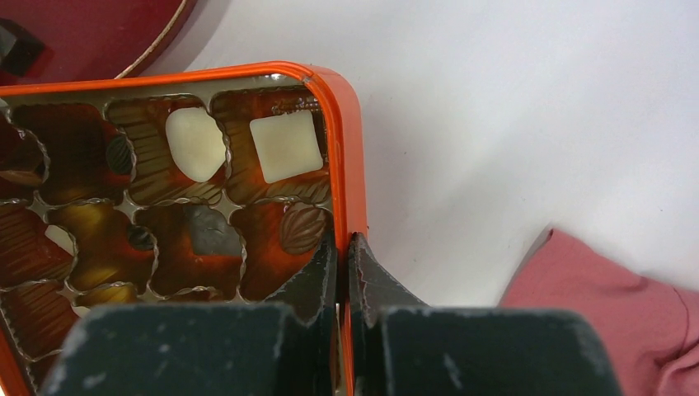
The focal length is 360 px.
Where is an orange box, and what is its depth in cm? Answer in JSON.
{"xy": [83, 186], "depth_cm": 18.3}
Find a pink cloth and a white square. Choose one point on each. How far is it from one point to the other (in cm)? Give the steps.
Pink cloth: at (639, 311), depth ≈ 25.0 cm
White square: at (284, 139), depth ≈ 15.4 cm
Difference in the image plane ≈ 25.6 cm
Depth difference = 25.0 - 15.4 = 9.6 cm
Total distance = √(difference in the image plane² + depth difference²) = √(25.6² + 9.6²) = 27.3 cm
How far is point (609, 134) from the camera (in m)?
0.25
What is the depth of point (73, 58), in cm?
23.0
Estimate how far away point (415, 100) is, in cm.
24.2
